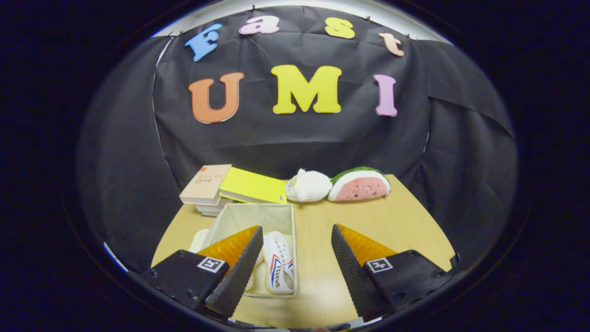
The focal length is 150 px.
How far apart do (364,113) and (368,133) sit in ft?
0.411

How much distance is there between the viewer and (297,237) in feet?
1.316

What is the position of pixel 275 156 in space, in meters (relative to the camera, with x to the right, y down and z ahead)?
(-0.122, -0.080, 0.750)

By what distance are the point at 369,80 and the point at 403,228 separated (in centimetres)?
80.9

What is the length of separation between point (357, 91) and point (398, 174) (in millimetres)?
681

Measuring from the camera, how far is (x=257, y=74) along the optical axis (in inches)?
21.53

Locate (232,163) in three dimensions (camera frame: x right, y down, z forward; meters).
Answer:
(-0.364, -0.036, 0.748)

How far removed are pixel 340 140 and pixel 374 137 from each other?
0.216 meters

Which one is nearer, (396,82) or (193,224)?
(193,224)

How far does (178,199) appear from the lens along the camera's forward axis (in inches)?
30.87

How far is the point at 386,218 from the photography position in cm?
43.8

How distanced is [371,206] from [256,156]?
1.974 feet

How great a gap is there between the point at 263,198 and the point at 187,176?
2.254 feet

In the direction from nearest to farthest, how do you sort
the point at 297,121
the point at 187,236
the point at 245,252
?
1. the point at 245,252
2. the point at 187,236
3. the point at 297,121

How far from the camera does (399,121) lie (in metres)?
0.700

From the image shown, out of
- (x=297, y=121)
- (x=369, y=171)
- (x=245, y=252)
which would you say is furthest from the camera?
(x=297, y=121)

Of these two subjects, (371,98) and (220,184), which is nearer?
(220,184)

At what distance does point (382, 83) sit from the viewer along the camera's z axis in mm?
590

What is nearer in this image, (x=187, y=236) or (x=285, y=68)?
(x=187, y=236)

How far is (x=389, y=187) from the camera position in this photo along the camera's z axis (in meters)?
0.531

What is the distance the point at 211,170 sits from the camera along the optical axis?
50.6 cm

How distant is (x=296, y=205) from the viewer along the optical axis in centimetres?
55.2

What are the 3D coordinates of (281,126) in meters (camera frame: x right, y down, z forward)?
(-0.084, -0.238, 0.686)
